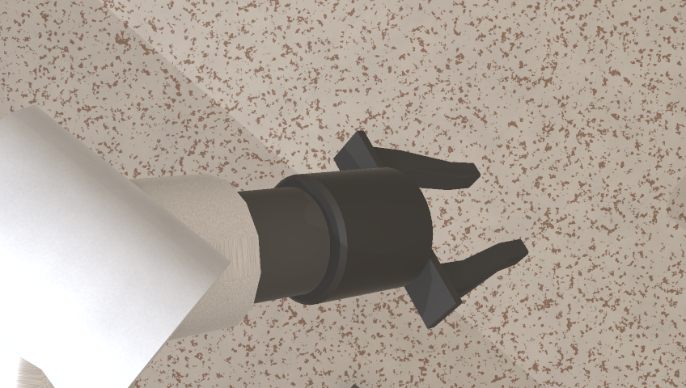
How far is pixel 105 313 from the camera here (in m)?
0.34

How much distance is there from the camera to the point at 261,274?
0.41 metres

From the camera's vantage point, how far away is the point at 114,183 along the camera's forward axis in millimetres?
364

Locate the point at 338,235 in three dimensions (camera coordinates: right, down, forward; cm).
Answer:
(-0.2, 1.9, 43.8)

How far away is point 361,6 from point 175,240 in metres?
1.14

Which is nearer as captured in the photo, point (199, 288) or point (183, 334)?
point (199, 288)

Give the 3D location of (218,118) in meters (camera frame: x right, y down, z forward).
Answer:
(-0.185, -0.112, 1.467)

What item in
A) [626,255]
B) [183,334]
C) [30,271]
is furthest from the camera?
[626,255]

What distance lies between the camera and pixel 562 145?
1.47 metres

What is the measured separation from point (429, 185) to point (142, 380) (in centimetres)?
104.1

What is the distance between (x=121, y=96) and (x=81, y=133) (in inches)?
3.23

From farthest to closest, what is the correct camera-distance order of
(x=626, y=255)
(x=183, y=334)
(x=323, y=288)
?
1. (x=626, y=255)
2. (x=323, y=288)
3. (x=183, y=334)

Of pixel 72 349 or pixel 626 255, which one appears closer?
pixel 72 349

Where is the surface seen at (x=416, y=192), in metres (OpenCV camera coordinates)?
(0.035, -0.001, 0.477)

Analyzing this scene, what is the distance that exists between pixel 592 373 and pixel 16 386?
1.26m

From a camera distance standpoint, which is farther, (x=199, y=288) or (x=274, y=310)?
(x=274, y=310)

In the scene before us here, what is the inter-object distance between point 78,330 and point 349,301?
3.791 ft

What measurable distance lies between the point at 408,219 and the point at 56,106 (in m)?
1.11

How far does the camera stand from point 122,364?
1.101ft

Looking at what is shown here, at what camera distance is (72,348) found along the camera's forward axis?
0.34 metres

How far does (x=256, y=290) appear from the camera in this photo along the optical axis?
0.42 m

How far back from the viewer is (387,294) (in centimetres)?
148.0

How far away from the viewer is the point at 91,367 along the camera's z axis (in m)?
0.34
